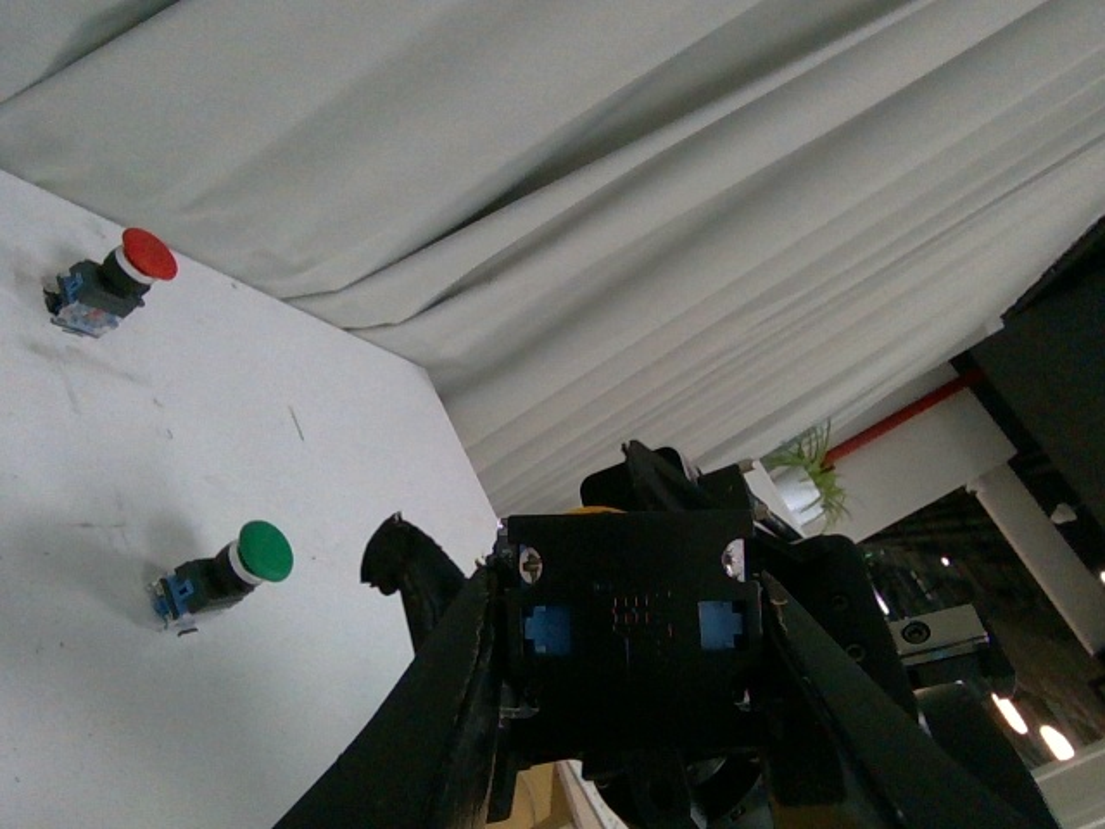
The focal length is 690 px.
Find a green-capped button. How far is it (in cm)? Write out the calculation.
Pixel: (263, 544)
Edges: (265, 522), (265, 579)
Apparent size = 579 - 522 = 57 px
True size: about 3.3 cm
Depth = focal length * true size / apparent size = 690 * 3.3 / 57 = 39.9 cm
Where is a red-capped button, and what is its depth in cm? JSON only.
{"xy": [144, 249], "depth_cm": 43.5}
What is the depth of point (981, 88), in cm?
81.5
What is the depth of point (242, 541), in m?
0.378
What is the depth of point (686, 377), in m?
1.182
